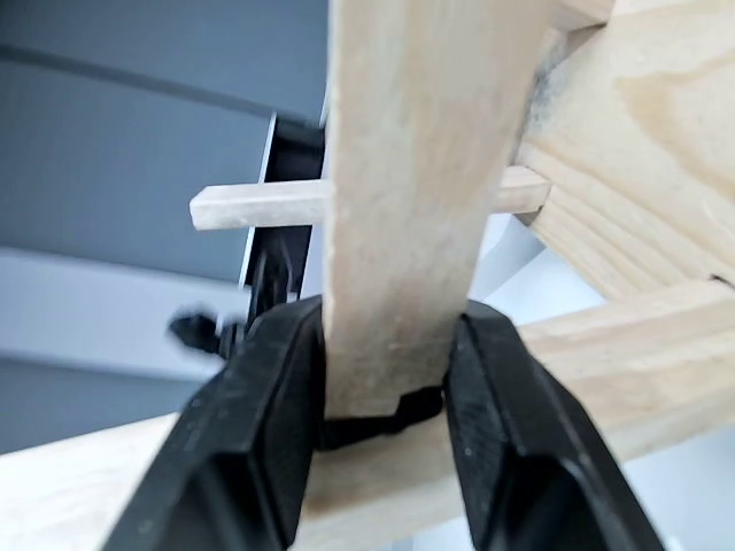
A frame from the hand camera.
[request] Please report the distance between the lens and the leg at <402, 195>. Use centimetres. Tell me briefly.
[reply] The distance from the camera to the leg at <402, 195> is 6.5 cm.
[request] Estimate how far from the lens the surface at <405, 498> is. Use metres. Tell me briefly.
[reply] The surface at <405, 498> has a depth from the camera of 0.078 m.
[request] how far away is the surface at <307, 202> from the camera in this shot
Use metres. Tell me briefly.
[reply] In this image, the depth of the surface at <307, 202> is roughly 0.193 m.
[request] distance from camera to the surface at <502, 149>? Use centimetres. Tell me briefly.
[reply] The distance from the camera to the surface at <502, 149> is 6.5 cm.
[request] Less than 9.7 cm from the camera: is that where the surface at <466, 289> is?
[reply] Yes
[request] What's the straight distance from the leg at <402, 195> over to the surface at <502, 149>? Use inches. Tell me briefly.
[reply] Measured in 3D, the distance from the leg at <402, 195> to the surface at <502, 149> is 0.8 in.
